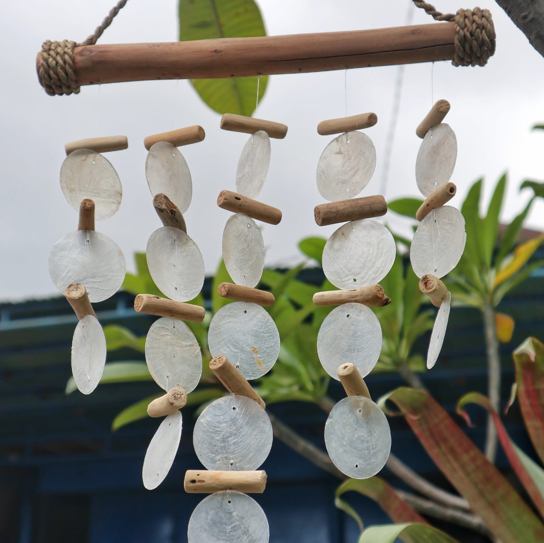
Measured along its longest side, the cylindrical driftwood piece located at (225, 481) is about five centimetres.
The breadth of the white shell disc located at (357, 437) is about five centimetres.
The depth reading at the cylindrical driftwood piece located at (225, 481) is fifty-seven centimetres.
